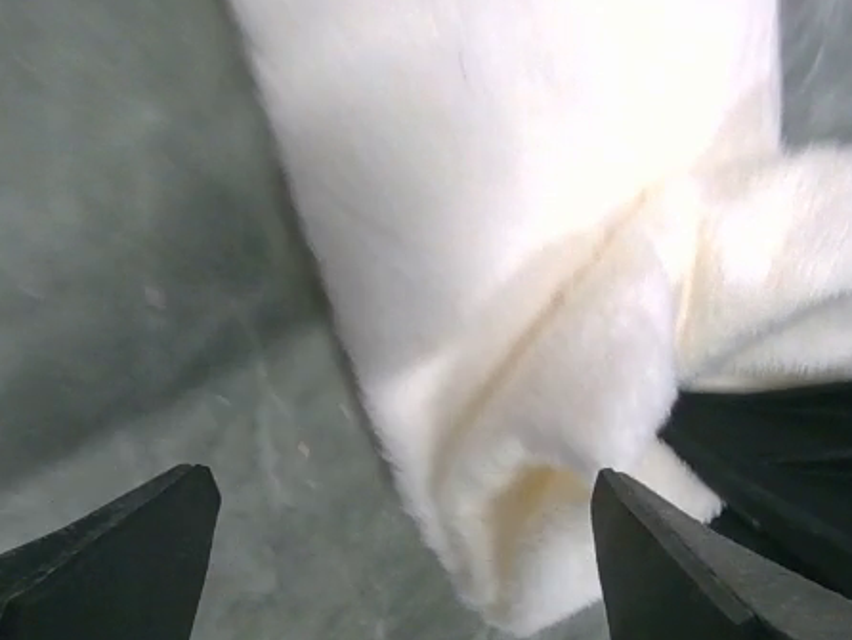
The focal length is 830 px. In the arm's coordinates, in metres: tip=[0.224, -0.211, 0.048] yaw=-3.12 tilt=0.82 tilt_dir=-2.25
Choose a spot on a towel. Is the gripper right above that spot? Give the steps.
Towel: at (585, 245)
Where the gripper would land: (286, 408)
Error right in the image: about 0.076 m
Error up in the image: about 0.034 m
Image right, in the arm's axes = (cos(yaw), sin(yaw)) = (cos(-3.12), sin(-3.12)) = (-1.000, -0.022)
Image up, in the arm's axes = (-sin(yaw), cos(yaw)) = (0.022, -1.000)
Move = error right * image right + error up * image up = 0.076 * (-1.000, -0.022) + 0.034 * (0.022, -1.000) = (-0.075, -0.036) m
New position = tip + move = (0.224, -0.211) + (-0.075, -0.036) = (0.149, -0.247) m
Distance to move = sqrt((-0.075)^2 + (-0.036)^2) = 0.083 m
Lined up (within 0.02 m)? 0.083 >= 0.02, so no
